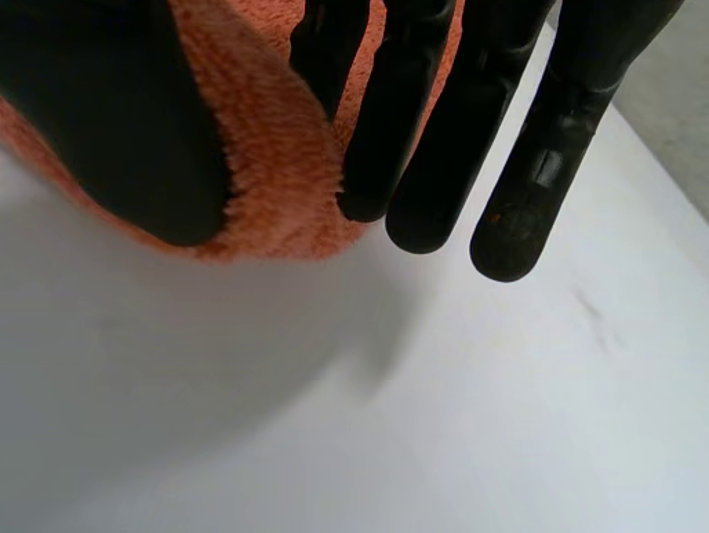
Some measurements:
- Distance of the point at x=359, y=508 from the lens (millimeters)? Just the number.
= 133
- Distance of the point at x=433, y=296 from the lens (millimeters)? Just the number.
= 195
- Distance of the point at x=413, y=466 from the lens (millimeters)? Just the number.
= 150
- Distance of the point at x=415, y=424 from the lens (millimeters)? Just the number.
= 158
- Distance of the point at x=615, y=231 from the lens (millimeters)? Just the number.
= 353
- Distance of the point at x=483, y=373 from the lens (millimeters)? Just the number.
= 191
